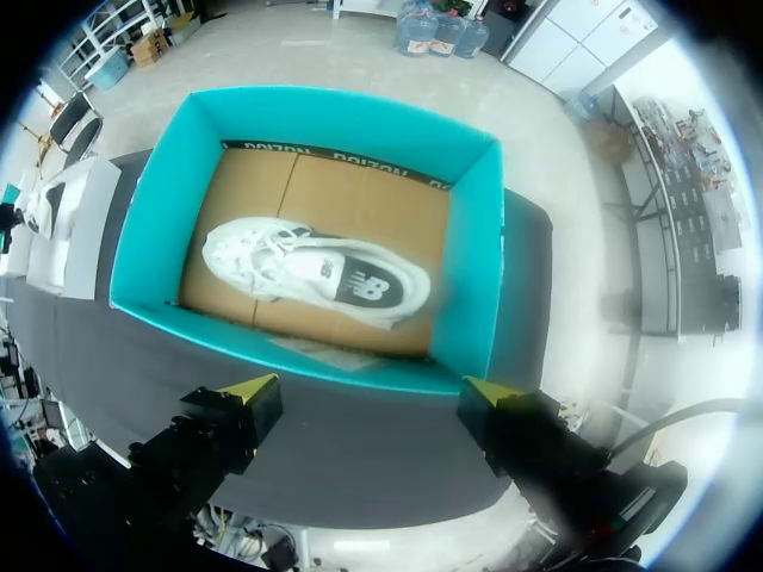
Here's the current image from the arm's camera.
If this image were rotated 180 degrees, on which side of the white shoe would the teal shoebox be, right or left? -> left
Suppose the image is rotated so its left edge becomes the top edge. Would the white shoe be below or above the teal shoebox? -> above
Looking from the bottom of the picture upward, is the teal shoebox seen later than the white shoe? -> yes
